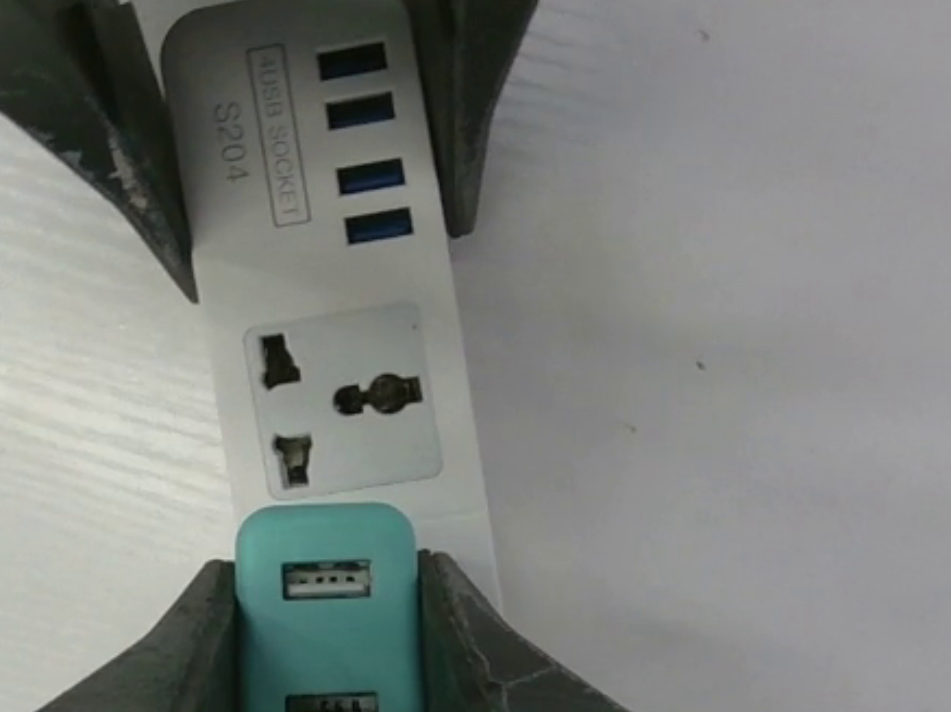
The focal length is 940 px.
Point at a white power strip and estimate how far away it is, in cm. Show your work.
Position in the image: (286, 64)
Edges: (207, 322), (450, 284)
Span in the image = sqrt((450 - 207)**2 + (322 - 284)**2) = 246 px
Real span ~ 4.7 cm
Depth = focal length * real span / span in the image = 940 * 4.7 / 246 = 18.0 cm
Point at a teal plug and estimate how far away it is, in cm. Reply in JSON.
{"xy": [329, 680], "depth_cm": 12.9}
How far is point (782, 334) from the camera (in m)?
0.210
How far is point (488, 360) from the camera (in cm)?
21.3
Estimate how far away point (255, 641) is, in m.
0.128
